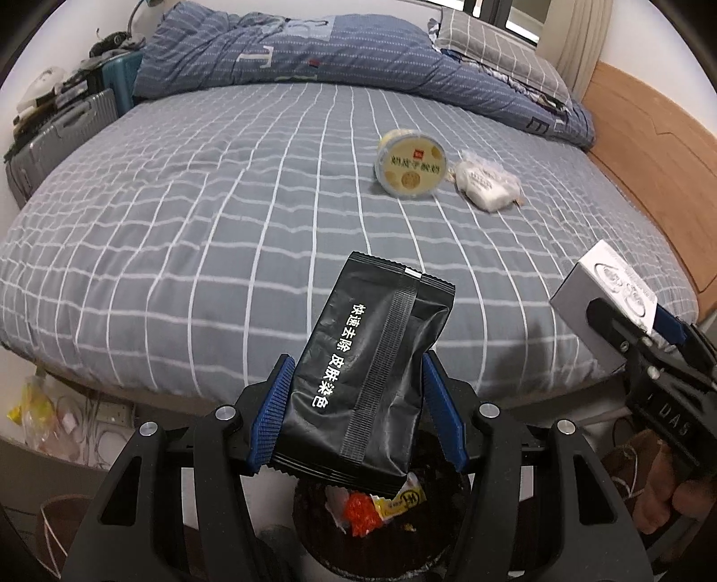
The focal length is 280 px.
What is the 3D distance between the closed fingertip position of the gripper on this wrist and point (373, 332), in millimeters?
22

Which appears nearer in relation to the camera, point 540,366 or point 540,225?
point 540,366

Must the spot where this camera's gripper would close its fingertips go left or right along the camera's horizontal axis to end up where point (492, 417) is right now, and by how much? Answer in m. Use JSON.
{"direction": "right", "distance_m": 0.041}

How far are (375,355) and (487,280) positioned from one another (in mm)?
175

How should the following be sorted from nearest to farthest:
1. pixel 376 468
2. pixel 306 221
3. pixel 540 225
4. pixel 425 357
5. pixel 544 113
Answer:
pixel 376 468
pixel 425 357
pixel 306 221
pixel 540 225
pixel 544 113

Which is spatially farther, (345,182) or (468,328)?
(345,182)

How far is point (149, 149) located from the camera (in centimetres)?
35.0

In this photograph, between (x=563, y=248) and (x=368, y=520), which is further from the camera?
(x=368, y=520)

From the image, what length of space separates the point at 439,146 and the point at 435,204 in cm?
7.4

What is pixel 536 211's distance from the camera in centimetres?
36.3

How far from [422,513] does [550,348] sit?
0.419 meters

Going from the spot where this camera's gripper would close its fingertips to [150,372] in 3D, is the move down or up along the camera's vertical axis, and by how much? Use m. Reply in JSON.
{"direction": "down", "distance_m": 0.033}

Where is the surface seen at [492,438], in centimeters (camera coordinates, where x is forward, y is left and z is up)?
(6.2, -3.7, -4.0)

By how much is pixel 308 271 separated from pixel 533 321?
0.703 ft

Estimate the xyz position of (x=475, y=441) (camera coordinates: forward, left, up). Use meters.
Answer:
(0.065, -0.034, -0.041)

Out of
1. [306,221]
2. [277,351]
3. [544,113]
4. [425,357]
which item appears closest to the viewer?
[425,357]

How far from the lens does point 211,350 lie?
187 mm

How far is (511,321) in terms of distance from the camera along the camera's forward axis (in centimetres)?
22.2

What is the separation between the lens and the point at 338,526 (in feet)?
1.372

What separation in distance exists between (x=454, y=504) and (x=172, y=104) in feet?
3.995

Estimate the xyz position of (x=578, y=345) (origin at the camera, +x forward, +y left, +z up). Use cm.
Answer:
(23.4, -25.3, -5.8)

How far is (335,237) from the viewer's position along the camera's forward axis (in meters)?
0.252

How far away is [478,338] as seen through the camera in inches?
8.41

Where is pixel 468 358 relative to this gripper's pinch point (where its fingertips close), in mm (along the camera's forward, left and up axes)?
(81, -94, -19)

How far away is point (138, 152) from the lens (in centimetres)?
34.3

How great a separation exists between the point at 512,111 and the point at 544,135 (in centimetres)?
23.2

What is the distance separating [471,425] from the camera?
7.0 cm
